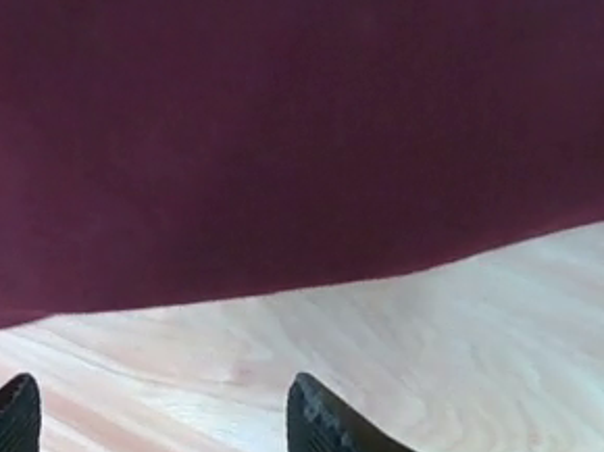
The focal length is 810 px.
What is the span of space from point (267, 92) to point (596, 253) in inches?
2.96

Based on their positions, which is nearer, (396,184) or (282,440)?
(396,184)

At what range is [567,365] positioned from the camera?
185mm

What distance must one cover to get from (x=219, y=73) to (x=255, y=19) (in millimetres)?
13

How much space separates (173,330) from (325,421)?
7.9 centimetres

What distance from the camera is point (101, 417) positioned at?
201 millimetres

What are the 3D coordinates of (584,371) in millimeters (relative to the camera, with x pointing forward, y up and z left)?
(185, -32, -61)

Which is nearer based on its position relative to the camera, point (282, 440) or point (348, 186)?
point (348, 186)

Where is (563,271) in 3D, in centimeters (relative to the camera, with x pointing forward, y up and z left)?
(17.9, -1.0, -5.4)

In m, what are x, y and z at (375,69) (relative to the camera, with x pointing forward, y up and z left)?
(0.163, 0.030, -0.014)

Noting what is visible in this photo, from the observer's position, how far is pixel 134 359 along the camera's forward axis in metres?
0.19

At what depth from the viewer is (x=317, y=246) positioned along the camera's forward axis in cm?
18.0

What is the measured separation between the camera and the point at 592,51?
0.16 m

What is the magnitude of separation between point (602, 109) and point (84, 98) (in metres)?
0.10

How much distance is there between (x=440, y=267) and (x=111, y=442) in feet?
0.31

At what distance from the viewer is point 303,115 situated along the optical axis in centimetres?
16.8

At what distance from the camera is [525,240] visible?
17.7cm

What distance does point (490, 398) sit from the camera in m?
0.19

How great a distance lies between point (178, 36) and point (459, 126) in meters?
0.06

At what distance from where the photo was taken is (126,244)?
18.2 centimetres
